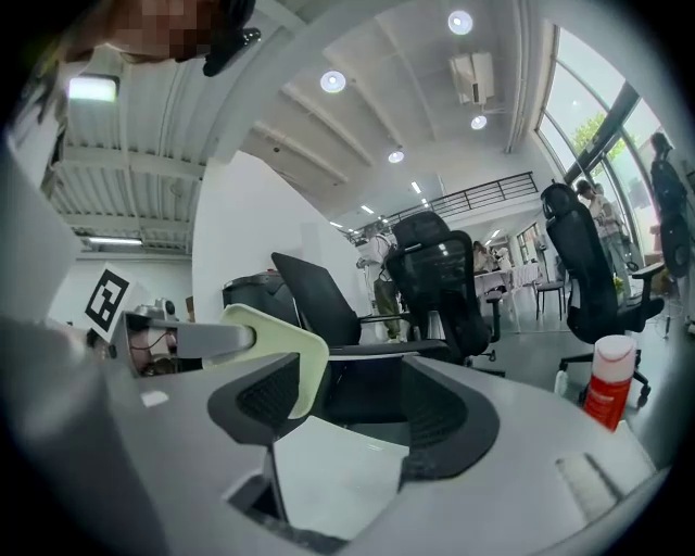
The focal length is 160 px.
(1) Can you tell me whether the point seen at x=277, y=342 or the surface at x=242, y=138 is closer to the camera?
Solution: the point seen at x=277, y=342
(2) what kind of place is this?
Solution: a bright indoor workspace
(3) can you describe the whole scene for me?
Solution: the camera looks out over a gripper with dark jaws into a big white room with tall windows and round ceiling lights. several black office chairs stand around, with people in the background near a table and the windows. a red container with a white top is on the right, and a black and white square marker is on the left.
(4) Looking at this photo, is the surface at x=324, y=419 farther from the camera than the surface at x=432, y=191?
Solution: no
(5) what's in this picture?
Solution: a fisheye view past a gripper of a bright, high-ceilinged room with black office chairs, a few people, and a red and white container off to the right.
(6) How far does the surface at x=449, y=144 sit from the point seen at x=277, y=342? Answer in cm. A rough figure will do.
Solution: 698 centimeters
